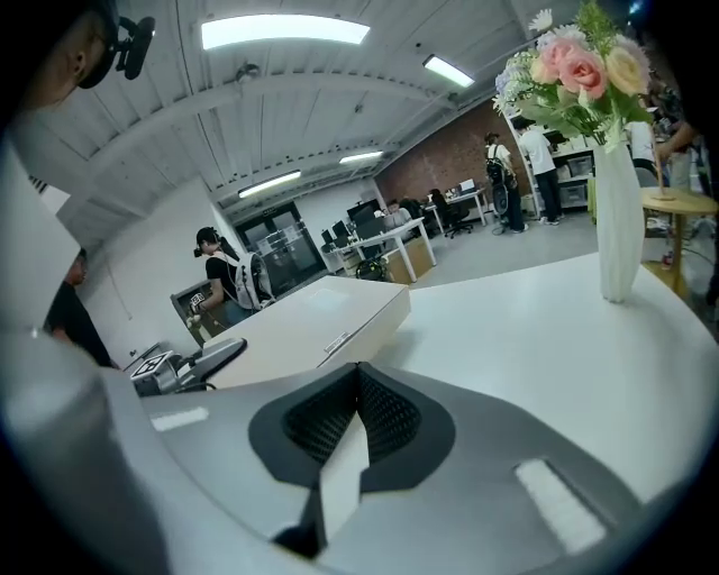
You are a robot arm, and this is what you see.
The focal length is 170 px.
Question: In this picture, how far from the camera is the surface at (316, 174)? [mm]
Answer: 3927

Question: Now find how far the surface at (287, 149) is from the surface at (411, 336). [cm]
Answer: 366.3

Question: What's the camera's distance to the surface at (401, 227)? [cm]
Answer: 223.8

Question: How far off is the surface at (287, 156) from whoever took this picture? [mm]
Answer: 2725

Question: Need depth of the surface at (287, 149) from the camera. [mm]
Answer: 2521

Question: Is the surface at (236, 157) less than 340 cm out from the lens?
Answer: Yes

